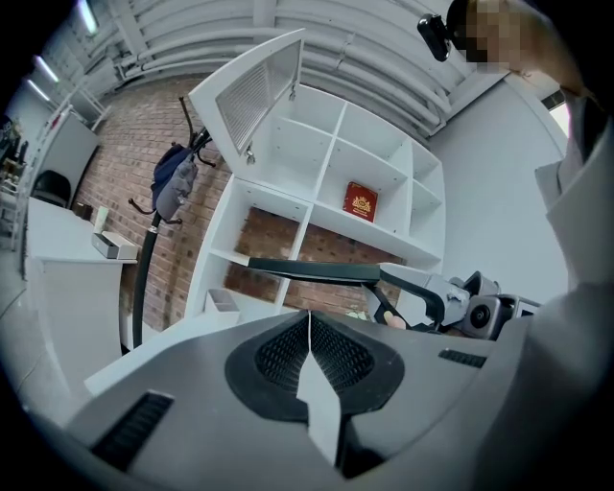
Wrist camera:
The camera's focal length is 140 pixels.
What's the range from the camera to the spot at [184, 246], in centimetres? 67.5 cm
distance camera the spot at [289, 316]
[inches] 3.8 in
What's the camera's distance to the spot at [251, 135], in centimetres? 41.9 cm
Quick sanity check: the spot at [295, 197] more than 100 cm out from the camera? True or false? false
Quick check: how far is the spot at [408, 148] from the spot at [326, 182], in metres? 0.529 m
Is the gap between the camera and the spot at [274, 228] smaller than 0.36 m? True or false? false
